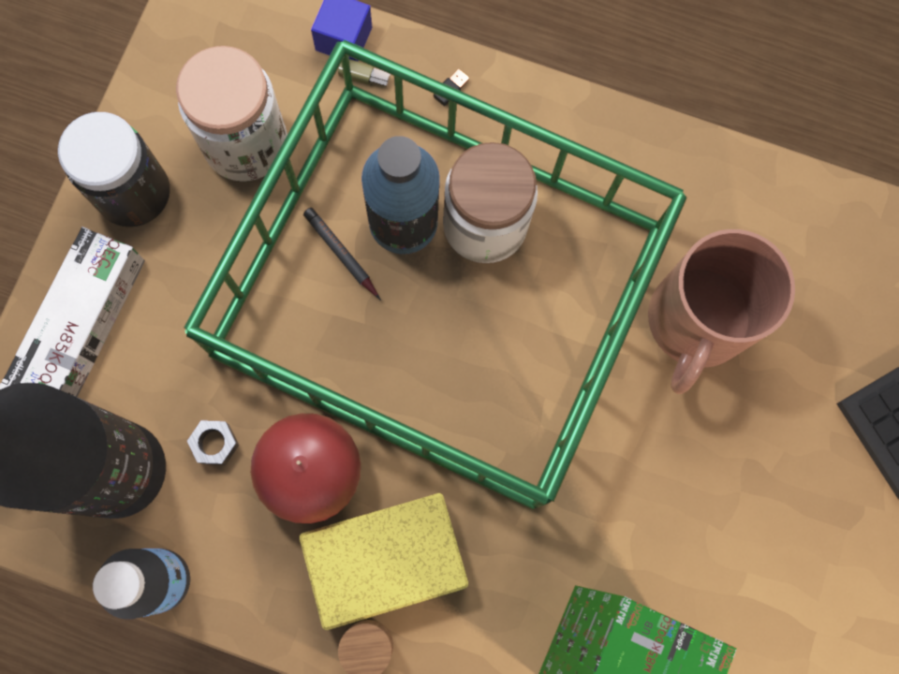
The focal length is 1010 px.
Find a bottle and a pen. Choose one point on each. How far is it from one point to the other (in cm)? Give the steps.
Bottle: pixel (141, 582), depth ≈ 66.8 cm
Pen: pixel (340, 250), depth ≈ 81.6 cm
Gap in the image plane ≈ 26.1 cm
Depth gap = 81.6 - 66.8 = 14.8 cm
Total distance = √(gap in the image plane² + depth gap²) = √(26.1² + 14.8²) = 30.0 cm
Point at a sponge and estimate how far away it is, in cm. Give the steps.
Pixel: (383, 561)
Edge pixels: (311, 582), (455, 540)
Size in the image = √((455 - 311)² + (582 - 540)²) = 150 px
Real size ≈ 11.0 cm
Distance from the camera = focal length × real size / size in the image = 1010 × 11.0 / 150 = 74.1 cm
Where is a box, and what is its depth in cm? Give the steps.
Pixel: (76, 314)
Edge pixels: (41, 305), (106, 338)
Size in the image = √((106 - 41)² + (338 - 305)²) = 73 px
Real size ≈ 5.4 cm
Distance from the camera = focal length × real size / size in the image = 1010 × 5.4 / 73 = 74.7 cm
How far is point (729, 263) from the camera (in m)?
0.80
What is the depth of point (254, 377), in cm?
79.5
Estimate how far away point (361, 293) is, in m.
0.82
